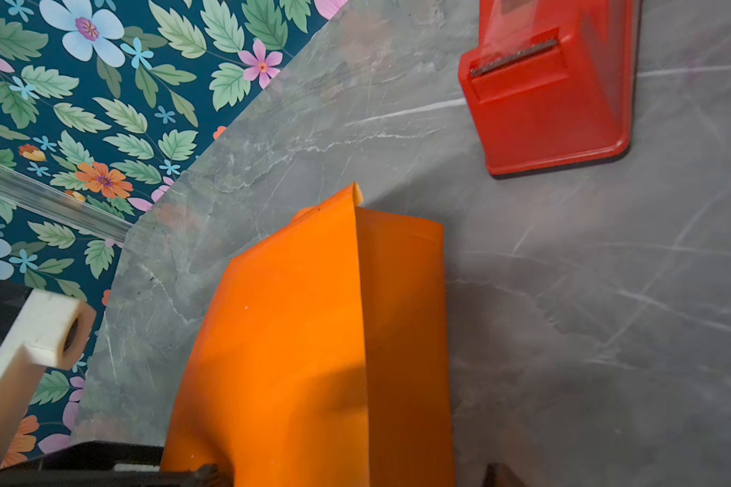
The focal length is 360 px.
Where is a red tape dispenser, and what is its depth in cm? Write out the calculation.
Pixel: (544, 107)
Edge pixels: (458, 73), (636, 73)
Span in the image = 636 - 458 = 178 px
Actual span: about 7.6 cm
Depth = focal length * actual span / span in the image = 360 * 7.6 / 178 = 15.4 cm
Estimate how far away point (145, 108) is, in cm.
52.1
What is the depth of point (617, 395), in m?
0.133
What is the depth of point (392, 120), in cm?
27.2
